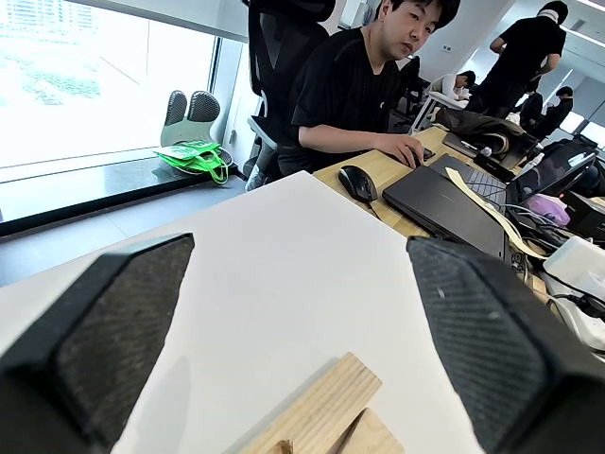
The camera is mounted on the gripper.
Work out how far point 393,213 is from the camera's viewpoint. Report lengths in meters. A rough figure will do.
0.55 m

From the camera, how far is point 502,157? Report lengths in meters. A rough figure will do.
1.35 m

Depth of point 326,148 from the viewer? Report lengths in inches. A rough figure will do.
35 in

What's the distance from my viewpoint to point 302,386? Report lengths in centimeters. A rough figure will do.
23 cm

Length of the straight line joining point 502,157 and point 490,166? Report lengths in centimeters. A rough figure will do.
30 cm

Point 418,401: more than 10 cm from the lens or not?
yep

